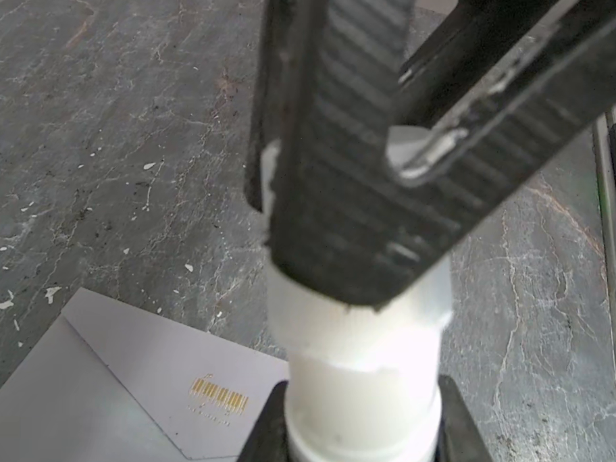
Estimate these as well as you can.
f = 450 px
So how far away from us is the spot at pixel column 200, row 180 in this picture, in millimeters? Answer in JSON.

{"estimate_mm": 373}

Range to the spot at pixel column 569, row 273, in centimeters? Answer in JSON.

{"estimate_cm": 32.7}

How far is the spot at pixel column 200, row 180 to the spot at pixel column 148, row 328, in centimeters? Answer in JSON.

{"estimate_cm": 11.8}

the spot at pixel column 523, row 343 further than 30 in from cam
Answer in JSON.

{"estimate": false}

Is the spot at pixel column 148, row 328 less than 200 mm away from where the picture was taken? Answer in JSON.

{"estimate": false}

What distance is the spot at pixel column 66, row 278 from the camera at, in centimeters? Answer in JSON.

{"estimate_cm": 32.1}

